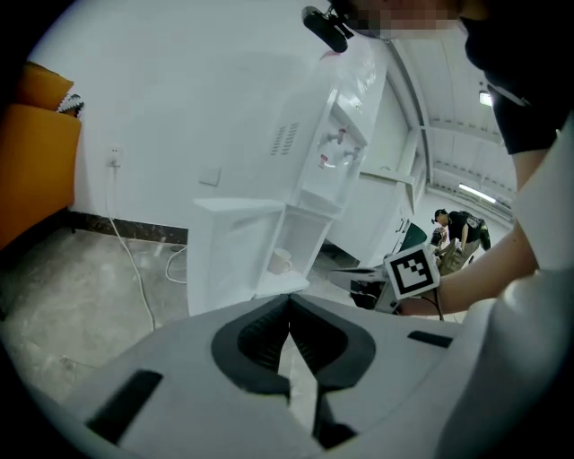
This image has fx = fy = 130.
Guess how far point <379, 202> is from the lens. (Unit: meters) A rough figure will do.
around 0.76 meters

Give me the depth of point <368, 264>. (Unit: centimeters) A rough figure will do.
around 78 centimeters

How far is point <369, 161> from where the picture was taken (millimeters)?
around 1347 millimeters

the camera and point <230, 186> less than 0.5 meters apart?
no

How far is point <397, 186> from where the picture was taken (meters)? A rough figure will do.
around 0.67 meters

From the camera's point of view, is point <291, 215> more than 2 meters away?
no

